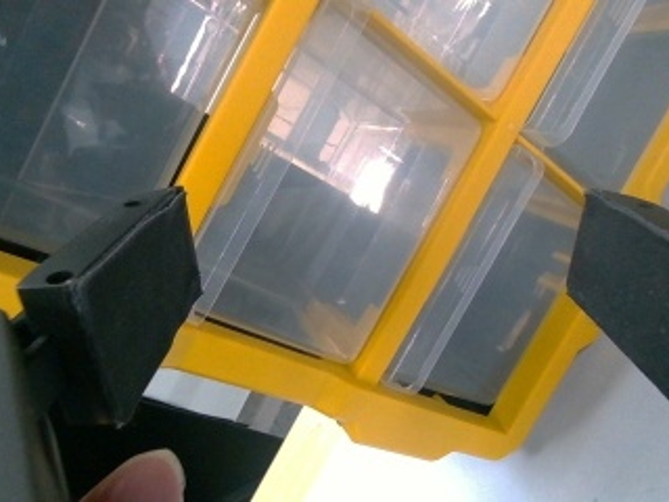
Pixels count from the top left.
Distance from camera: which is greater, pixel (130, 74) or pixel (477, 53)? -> pixel (477, 53)
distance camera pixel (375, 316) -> 18.5 centimetres
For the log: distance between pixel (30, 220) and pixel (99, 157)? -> 2.7 centimetres
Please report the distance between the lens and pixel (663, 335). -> 7.3 centimetres
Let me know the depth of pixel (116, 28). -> 13.1 centimetres
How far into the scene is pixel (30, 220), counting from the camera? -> 13.7 centimetres
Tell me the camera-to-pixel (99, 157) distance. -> 13.9 centimetres
